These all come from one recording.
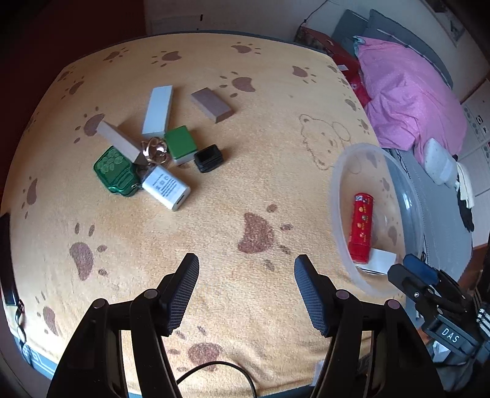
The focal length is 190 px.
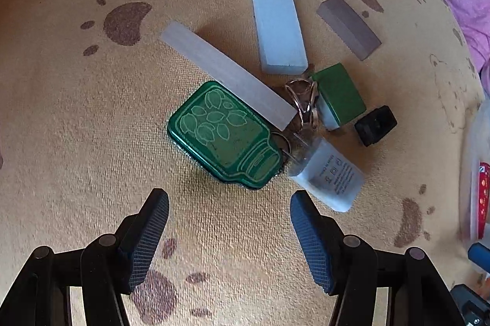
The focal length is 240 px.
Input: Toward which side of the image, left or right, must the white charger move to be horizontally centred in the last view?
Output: left
